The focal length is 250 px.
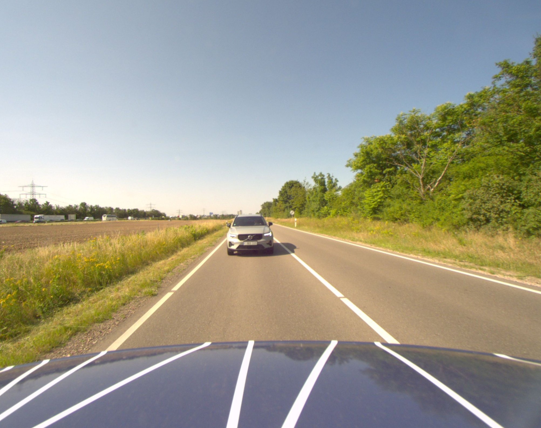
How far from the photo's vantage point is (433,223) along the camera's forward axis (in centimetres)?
1283

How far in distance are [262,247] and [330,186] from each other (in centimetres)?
2338

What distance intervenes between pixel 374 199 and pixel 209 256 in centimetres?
1388

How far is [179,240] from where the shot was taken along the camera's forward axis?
14.1 m

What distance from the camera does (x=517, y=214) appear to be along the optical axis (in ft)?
29.7

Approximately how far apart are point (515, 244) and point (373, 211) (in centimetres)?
1006

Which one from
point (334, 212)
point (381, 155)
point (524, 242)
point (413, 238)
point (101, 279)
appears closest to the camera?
point (101, 279)

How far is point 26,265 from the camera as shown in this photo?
6194mm

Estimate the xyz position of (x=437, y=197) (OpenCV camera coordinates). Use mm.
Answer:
(9731, -961, 15297)

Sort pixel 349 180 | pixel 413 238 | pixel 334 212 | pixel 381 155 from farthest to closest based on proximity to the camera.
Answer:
pixel 334 212
pixel 349 180
pixel 381 155
pixel 413 238

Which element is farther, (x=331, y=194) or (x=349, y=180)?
(x=331, y=194)

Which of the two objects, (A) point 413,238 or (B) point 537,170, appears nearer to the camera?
(B) point 537,170

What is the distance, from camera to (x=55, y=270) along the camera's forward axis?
18.6ft

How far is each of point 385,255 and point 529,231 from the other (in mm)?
4169

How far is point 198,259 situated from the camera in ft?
31.5

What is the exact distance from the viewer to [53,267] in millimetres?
5421

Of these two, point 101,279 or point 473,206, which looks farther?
point 473,206

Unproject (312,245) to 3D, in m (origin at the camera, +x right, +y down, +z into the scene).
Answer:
(2.14, 1.67, 13.20)

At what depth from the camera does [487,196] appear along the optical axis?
33.6ft

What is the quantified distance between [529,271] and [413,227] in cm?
792

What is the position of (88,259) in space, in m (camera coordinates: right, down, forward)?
(-5.71, 1.42, 7.22)

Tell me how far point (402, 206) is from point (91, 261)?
15.8 meters

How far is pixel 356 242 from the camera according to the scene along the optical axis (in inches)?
564
